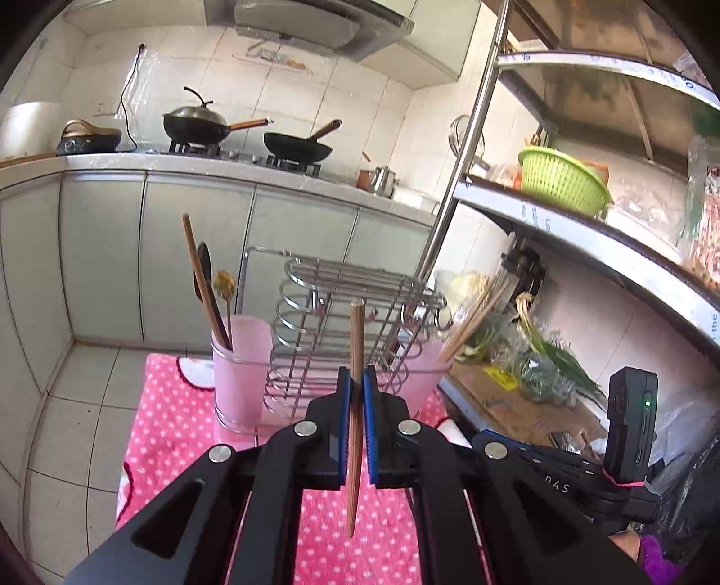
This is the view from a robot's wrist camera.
The image puts pixel <569, 231> at a depth of 0.347 m.
The 3D distance between pixel <408, 204> and pixel <569, 231> comes to 0.911 m.
The direct distance between pixel <200, 414> and pixel <371, 150> works out to 1.568 m.
Going straight from pixel <278, 291> to pixel <320, 114> covers 0.989 m.
